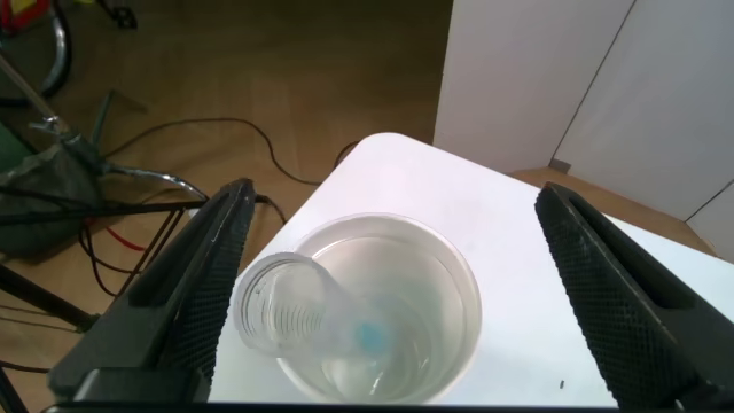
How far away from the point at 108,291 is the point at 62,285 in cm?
16.1

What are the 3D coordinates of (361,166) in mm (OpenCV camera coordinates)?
(1, -31, 299)

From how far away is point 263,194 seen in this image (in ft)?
4.231

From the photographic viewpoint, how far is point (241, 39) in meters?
1.871

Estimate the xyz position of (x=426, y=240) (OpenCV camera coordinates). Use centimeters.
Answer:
(2.7, 1.4, 15.2)

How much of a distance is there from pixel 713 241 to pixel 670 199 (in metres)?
0.150

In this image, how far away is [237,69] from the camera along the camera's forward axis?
5.656 ft

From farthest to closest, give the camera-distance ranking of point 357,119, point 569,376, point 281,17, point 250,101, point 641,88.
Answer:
point 281,17 > point 250,101 > point 357,119 > point 641,88 > point 569,376

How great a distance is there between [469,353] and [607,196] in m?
1.230

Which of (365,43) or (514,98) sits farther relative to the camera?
(365,43)

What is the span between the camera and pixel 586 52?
0.881m

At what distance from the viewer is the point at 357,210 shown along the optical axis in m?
0.273

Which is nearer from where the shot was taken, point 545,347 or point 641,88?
point 545,347

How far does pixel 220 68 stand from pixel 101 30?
2.911ft

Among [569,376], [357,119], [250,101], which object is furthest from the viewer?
[250,101]

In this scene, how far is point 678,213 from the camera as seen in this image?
104.1cm

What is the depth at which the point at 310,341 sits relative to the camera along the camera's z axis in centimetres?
13.9

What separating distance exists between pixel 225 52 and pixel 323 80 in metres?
0.581

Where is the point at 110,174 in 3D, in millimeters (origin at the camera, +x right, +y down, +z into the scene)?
(-931, -113, 1372)

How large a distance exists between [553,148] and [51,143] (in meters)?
1.800

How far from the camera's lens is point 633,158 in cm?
101.1

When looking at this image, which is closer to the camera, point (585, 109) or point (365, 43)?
point (585, 109)

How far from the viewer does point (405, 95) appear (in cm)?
153.8
